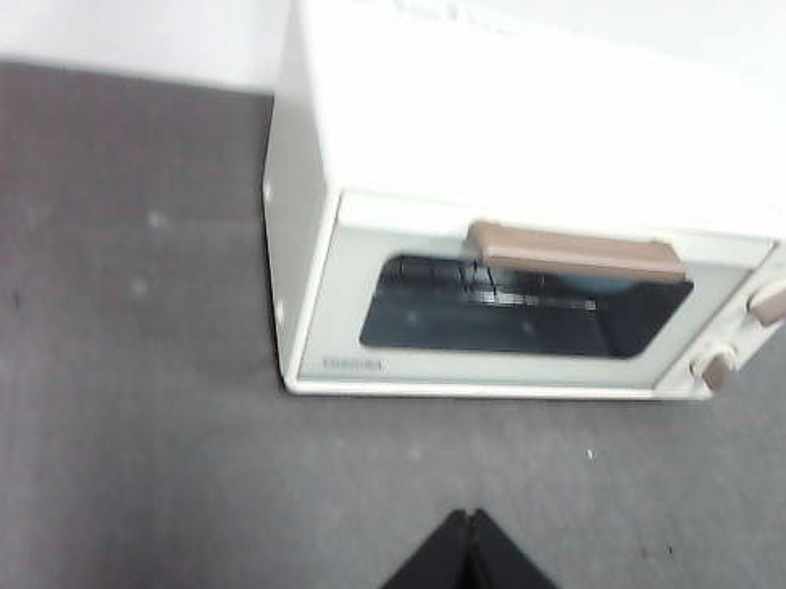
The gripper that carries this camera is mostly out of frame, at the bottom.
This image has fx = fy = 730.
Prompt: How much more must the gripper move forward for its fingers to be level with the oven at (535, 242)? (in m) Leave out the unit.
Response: 0.307

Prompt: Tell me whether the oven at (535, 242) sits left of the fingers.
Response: No

